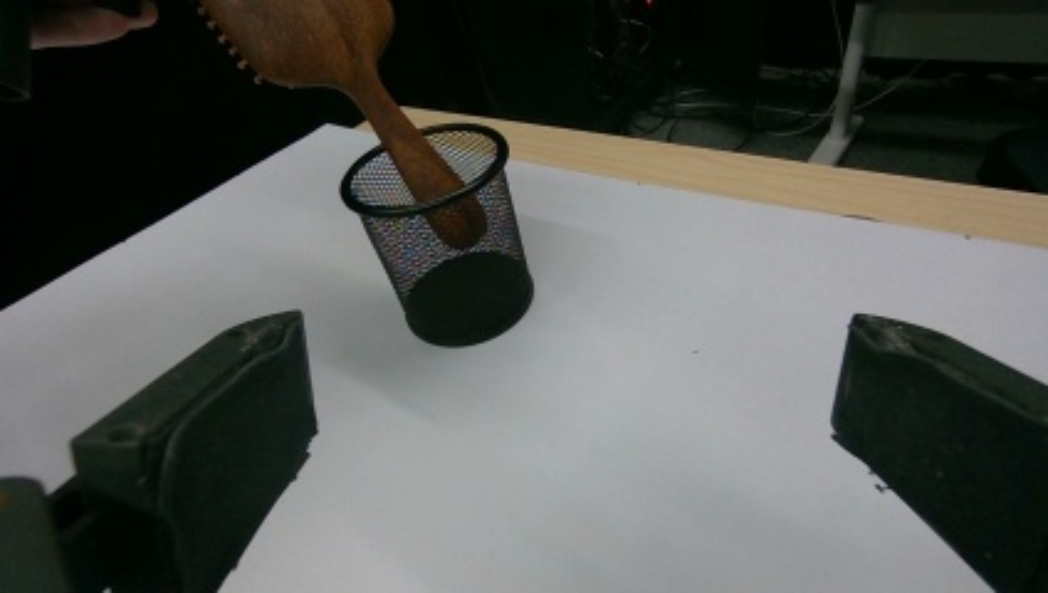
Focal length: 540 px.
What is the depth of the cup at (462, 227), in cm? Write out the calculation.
Real size ≈ 7.5 cm
Edges: (383, 267), (509, 204)
Apparent size = √((509 - 383)² + (267 - 204)²) = 141 px
Distance from the camera = focal length × real size / apparent size = 540 × 7.5 / 141 = 28.7 cm
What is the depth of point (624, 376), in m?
0.274
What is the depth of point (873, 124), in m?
1.562
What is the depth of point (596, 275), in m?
0.336
